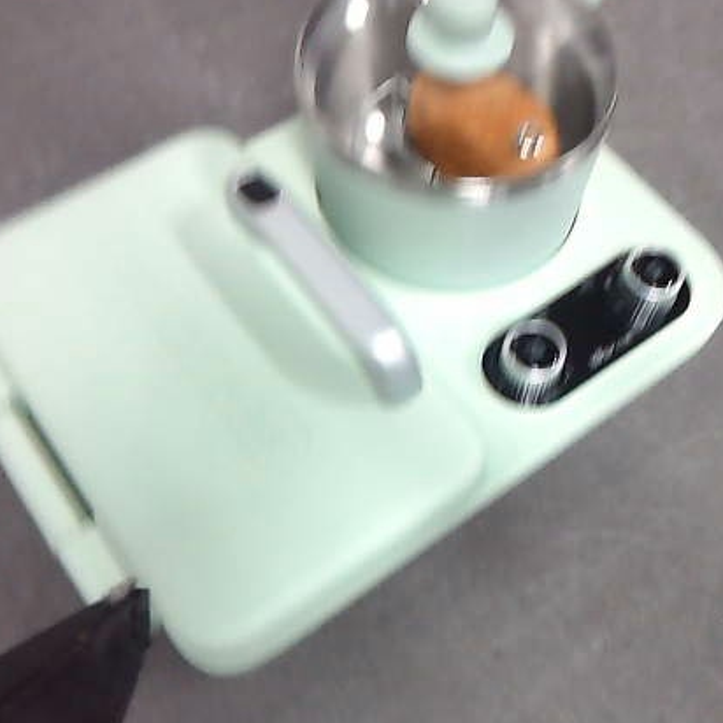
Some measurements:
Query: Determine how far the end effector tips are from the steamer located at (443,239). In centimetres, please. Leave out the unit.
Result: 29.1
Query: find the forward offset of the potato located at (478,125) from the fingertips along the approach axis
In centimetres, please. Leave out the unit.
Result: 30.3
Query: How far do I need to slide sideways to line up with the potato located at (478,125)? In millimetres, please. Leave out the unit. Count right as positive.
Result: +14
